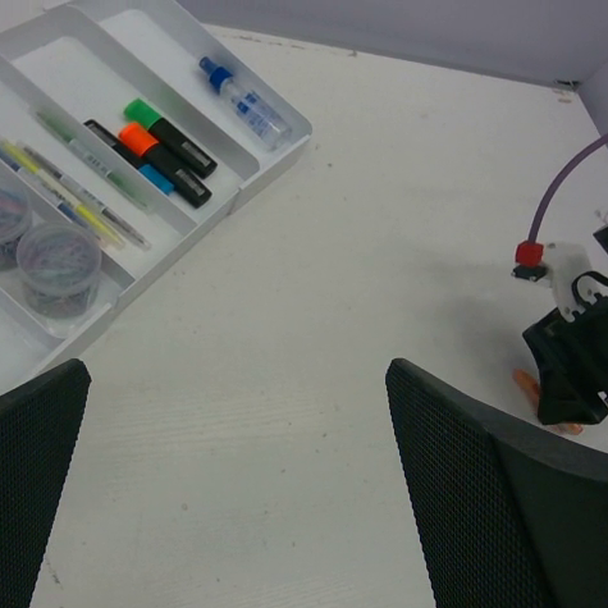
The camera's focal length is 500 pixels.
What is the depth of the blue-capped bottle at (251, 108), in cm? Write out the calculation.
Actual span ≈ 13.3 cm
Edges: (201, 59), (284, 141)
Span in the image = sqrt((284 - 201)^2 + (141 - 59)^2) = 117 px
Depth = focal length * actual span / span in the image = 500 * 13.3 / 117 = 56.8 cm
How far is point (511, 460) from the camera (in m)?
0.08
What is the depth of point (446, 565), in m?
0.11
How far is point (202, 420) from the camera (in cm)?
41.0
